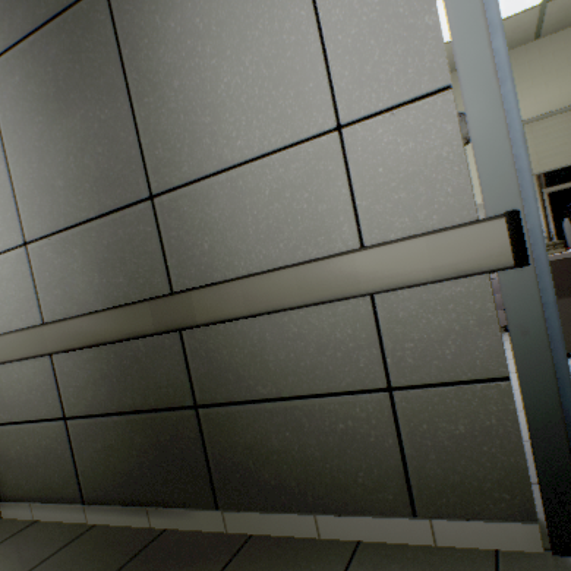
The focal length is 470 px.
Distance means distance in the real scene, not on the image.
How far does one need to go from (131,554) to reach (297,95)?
7.00ft

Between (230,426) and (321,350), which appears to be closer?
(321,350)

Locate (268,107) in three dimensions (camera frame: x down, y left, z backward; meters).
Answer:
(-0.70, 0.07, -1.91)

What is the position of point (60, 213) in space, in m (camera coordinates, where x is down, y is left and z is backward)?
(-0.38, 1.19, -2.40)

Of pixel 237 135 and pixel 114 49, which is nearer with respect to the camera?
pixel 237 135

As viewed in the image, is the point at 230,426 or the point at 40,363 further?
the point at 40,363

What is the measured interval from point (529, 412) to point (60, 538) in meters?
2.35

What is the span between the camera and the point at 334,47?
1.79m

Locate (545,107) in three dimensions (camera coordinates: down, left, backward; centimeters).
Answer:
(-209, -305, -591)

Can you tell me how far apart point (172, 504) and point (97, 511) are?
0.53 m

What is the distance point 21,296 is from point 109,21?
1.51 meters

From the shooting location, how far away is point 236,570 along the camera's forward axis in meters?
1.81

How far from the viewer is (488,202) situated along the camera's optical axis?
62.9 inches

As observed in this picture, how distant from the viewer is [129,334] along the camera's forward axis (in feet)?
7.28

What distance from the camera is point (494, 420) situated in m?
1.67

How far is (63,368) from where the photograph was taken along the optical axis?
249 centimetres

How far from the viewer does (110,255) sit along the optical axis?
229cm

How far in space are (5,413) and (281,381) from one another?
6.26 ft

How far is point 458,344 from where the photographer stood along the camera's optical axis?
169cm

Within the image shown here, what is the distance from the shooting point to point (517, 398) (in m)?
3.26

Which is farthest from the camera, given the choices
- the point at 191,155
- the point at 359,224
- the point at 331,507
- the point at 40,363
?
the point at 40,363

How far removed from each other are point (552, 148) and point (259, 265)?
5.28 meters

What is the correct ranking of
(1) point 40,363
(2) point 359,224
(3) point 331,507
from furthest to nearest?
(1) point 40,363 > (3) point 331,507 > (2) point 359,224
